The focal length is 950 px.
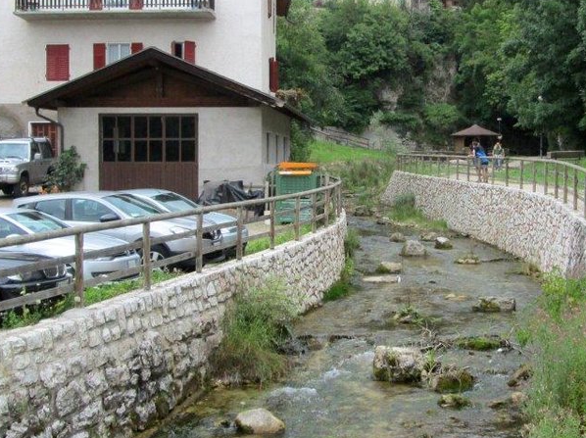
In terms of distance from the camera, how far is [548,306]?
13184 mm

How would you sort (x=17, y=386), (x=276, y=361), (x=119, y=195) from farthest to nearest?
(x=119, y=195) > (x=276, y=361) > (x=17, y=386)

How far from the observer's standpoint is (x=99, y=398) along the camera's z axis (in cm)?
994

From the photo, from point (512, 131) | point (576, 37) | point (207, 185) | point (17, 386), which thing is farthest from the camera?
point (512, 131)

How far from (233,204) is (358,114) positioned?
184ft

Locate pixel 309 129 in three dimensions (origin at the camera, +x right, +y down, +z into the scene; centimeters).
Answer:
(79, -431, 4592)

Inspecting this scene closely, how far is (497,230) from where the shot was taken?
28835mm

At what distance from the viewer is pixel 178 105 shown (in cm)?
2890

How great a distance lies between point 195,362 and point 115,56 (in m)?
26.1

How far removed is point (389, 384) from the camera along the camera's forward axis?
498 inches

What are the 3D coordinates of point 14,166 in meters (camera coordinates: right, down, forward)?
(-8.23, -1.57, 28.60)

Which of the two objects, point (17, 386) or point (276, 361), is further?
point (276, 361)

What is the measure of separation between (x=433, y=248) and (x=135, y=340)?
1829cm

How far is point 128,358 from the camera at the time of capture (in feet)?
35.1

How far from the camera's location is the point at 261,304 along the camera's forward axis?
14282 mm

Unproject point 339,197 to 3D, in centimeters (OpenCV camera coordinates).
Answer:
(123, -57, 2493)

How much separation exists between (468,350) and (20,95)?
89.2ft

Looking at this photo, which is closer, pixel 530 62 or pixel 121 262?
pixel 121 262

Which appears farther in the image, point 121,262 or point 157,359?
point 121,262

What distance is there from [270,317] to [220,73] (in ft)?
75.8

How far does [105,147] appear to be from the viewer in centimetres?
2915

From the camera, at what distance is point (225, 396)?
488 inches

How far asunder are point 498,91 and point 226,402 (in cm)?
5326
